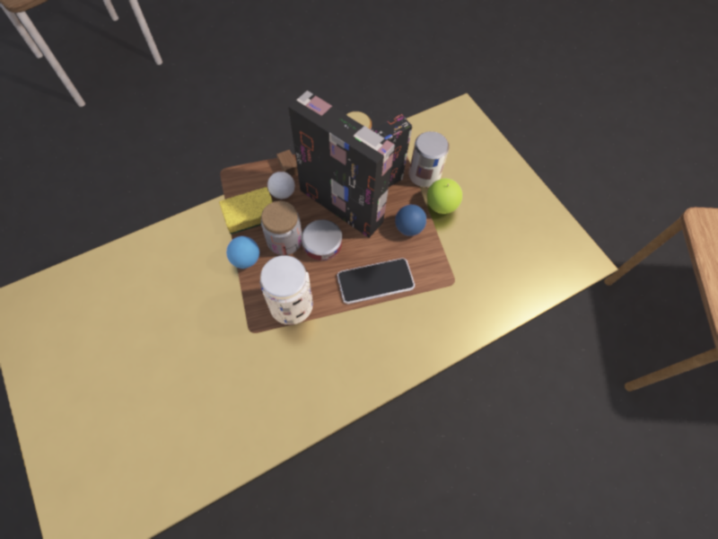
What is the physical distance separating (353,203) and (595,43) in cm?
198.3

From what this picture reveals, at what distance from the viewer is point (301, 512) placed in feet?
4.537

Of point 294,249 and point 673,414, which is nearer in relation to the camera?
point 294,249

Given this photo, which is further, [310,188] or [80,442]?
[310,188]

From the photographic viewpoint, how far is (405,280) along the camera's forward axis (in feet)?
3.216

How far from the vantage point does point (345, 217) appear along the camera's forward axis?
1.027m

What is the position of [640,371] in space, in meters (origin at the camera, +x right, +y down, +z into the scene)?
(0.944, 0.342, 1.592)

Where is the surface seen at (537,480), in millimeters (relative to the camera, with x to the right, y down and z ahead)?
(540, 638, 1439)

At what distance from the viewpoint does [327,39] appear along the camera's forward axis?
2230mm

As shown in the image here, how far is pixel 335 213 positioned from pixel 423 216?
0.639ft

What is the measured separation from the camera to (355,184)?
0.893 metres

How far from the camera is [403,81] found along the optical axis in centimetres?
212.9

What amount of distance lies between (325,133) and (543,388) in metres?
1.169

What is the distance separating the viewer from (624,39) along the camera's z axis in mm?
2288

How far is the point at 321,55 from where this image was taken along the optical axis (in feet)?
7.165

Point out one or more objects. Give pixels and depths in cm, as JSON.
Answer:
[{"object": "can", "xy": [321, 240], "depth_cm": 98.5}, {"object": "sponge", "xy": [245, 209], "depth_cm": 101.3}, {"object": "jar", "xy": [286, 289], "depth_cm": 81.7}]

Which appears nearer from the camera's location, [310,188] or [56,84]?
[310,188]

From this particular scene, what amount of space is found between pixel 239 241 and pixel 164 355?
0.260m
